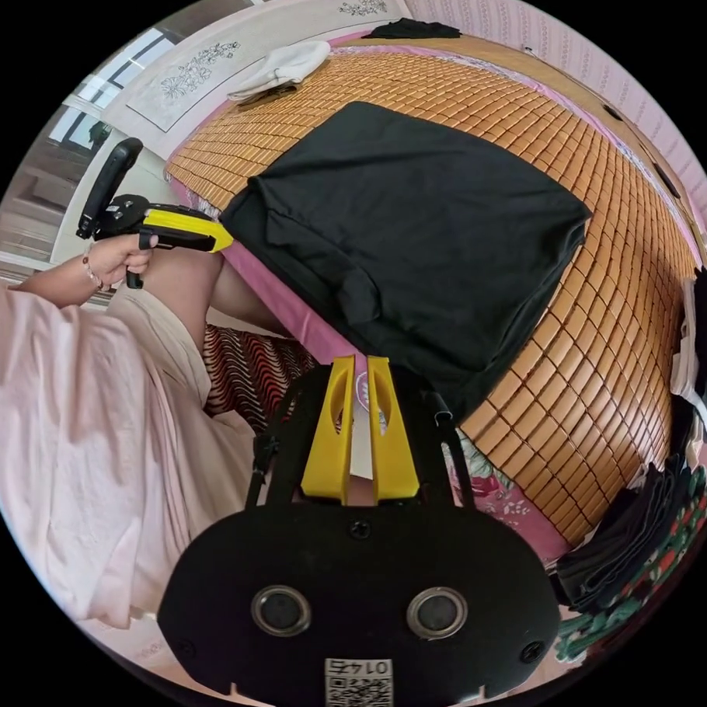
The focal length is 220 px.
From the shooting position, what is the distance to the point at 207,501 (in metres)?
0.140

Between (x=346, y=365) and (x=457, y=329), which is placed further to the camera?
(x=457, y=329)

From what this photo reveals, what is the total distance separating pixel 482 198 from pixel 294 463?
0.882ft

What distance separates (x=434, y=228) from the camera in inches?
7.21

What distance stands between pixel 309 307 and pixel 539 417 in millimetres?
261

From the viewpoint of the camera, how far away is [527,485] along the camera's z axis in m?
0.150

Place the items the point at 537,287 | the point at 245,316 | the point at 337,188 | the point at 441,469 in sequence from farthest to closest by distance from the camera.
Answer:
the point at 245,316
the point at 337,188
the point at 537,287
the point at 441,469

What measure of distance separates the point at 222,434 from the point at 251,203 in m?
0.307

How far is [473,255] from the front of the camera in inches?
6.72

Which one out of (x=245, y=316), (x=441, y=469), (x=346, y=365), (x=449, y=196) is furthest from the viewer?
(x=245, y=316)

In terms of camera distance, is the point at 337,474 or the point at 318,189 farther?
the point at 318,189

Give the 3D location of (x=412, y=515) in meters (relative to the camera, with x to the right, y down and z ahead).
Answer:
(0.014, 0.041, 0.044)

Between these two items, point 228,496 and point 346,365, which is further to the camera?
point 228,496

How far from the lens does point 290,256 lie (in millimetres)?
225

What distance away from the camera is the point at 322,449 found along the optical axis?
6.9 centimetres

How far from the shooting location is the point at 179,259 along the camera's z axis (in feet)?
0.898

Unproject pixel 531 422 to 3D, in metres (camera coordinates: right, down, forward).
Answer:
(0.168, 0.064, 0.156)

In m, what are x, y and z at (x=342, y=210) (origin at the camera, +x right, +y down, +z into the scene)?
(-0.014, -0.159, 0.212)

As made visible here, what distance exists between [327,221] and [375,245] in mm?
66

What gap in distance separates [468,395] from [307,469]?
15.8 cm

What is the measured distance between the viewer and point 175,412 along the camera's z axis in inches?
6.23

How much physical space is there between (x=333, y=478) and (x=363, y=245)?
0.204 m

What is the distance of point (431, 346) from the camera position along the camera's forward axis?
0.179 meters
